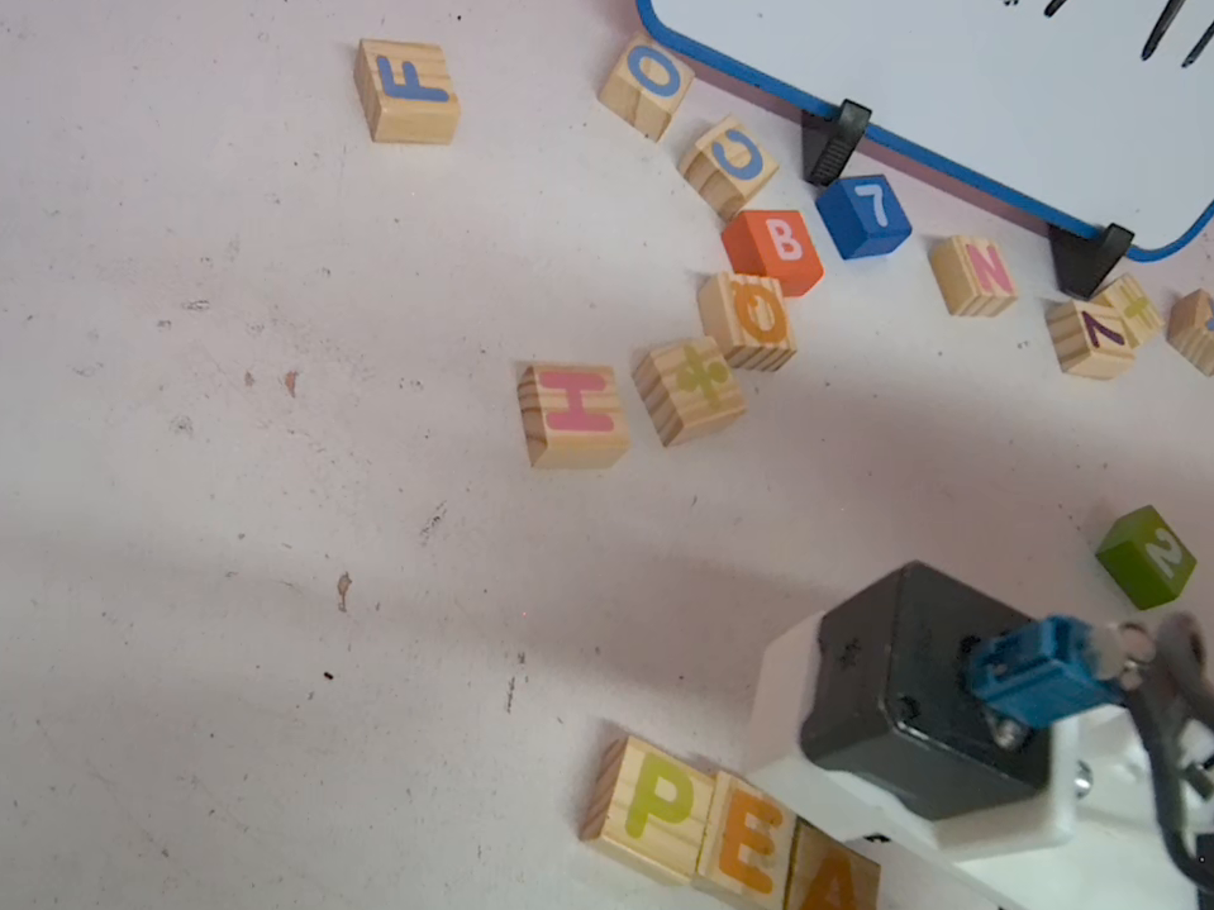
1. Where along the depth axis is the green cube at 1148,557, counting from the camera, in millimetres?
approximately 347 millimetres
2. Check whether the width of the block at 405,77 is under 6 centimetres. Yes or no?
yes
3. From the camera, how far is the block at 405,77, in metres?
approximately 0.291 metres
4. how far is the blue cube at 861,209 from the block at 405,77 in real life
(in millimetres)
approximately 196 millimetres
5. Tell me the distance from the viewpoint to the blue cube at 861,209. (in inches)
approximately 14.0 inches
